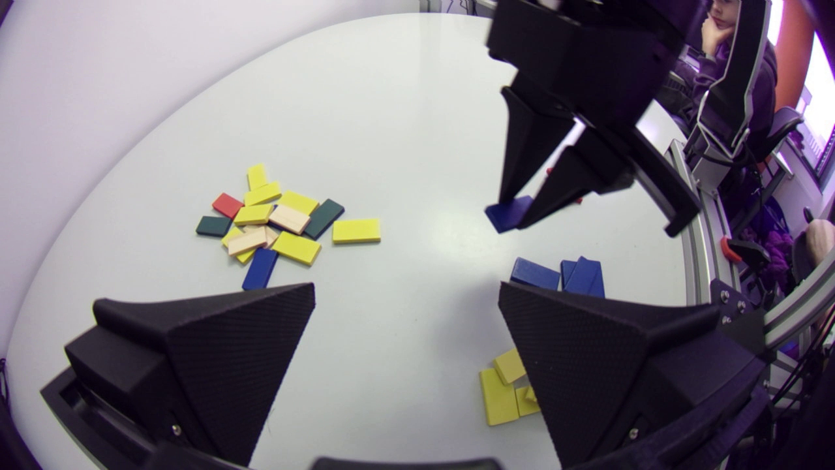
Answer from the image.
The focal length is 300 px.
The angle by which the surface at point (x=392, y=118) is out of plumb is 90 deg.
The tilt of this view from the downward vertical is 35 deg.
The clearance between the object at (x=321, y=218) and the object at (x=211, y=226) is 3.4 in.
